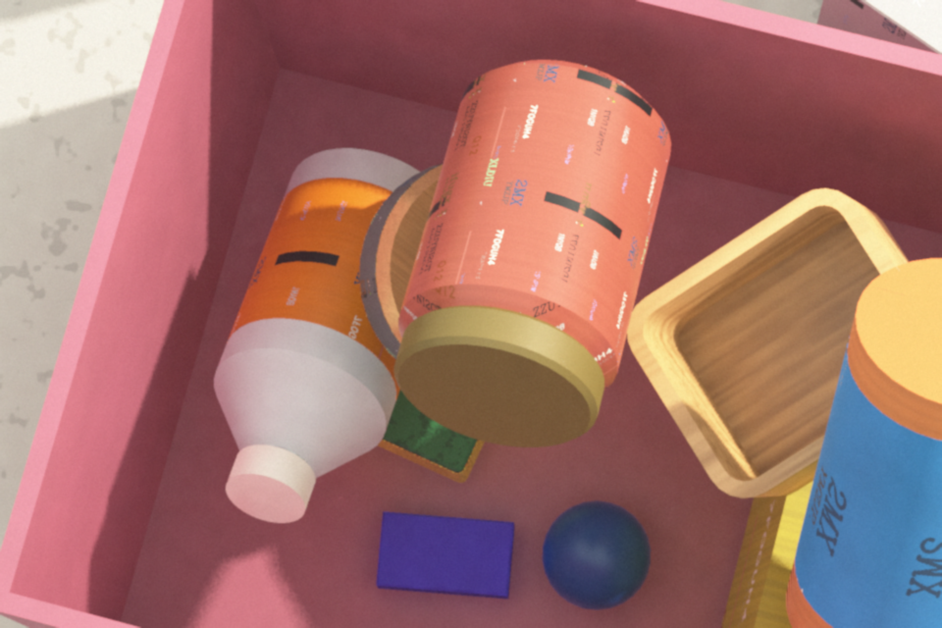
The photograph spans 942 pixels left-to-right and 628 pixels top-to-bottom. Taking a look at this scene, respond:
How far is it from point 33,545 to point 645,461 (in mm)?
295

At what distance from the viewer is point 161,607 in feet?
3.867

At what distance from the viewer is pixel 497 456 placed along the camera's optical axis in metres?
1.185

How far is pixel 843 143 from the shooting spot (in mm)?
1101

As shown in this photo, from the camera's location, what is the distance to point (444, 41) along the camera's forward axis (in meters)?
1.110

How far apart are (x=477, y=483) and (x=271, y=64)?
7.48 inches

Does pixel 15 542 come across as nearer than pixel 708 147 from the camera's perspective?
Yes

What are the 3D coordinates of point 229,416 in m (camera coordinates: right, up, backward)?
(-0.089, -0.038, -1.077)

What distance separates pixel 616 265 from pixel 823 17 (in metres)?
0.180

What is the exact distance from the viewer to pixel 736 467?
103.7cm

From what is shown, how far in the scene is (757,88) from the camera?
3.476 ft

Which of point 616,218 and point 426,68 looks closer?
point 616,218

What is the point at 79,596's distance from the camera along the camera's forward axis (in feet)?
3.553

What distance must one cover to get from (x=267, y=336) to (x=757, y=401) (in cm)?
18.0

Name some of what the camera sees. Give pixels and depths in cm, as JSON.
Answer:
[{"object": "jar", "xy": [532, 254], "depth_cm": 95.7}, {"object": "bin", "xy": [763, 340], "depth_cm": 107.6}]

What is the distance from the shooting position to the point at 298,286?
3.535 feet

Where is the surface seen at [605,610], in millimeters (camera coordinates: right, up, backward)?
(54, -118, -1172)

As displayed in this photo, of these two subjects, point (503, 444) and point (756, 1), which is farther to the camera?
point (756, 1)
